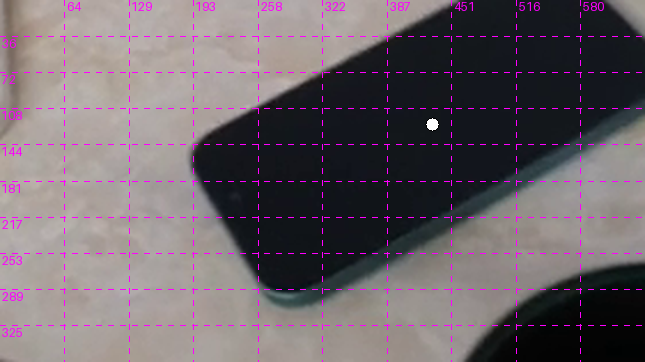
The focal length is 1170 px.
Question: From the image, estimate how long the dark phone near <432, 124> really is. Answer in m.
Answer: 0.146m.

